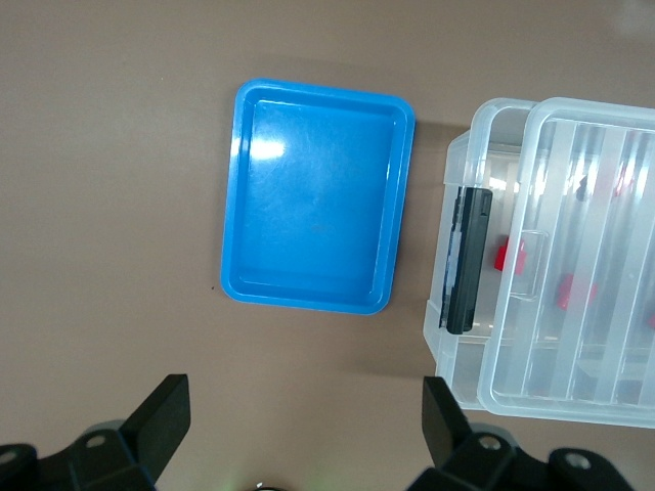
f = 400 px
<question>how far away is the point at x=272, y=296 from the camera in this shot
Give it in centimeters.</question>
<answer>62.4 centimeters</answer>
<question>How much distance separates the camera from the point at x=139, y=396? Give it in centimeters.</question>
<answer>66.1 centimeters</answer>
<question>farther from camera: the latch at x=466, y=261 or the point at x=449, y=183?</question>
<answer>the point at x=449, y=183</answer>
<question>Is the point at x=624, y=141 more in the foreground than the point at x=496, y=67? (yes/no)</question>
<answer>yes</answer>
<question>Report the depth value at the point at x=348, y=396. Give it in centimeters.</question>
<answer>67.8 centimeters</answer>
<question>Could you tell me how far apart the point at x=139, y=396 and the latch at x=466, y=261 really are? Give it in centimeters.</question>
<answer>56.7 centimeters</answer>
